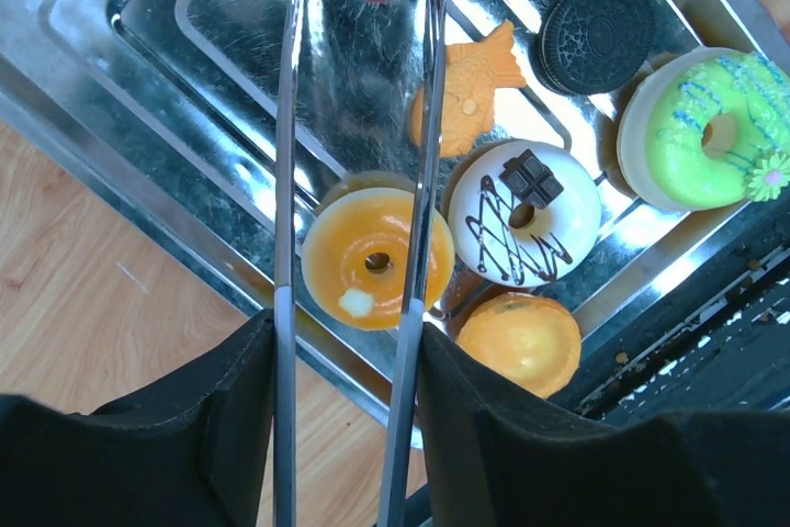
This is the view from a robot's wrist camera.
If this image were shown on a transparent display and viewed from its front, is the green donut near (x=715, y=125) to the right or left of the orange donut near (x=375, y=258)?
right

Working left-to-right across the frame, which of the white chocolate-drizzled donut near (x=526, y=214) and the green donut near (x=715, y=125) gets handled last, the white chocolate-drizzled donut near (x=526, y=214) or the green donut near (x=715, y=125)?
the green donut

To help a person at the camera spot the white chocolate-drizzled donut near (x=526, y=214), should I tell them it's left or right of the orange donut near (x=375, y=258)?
right

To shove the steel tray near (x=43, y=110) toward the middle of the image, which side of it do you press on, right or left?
left

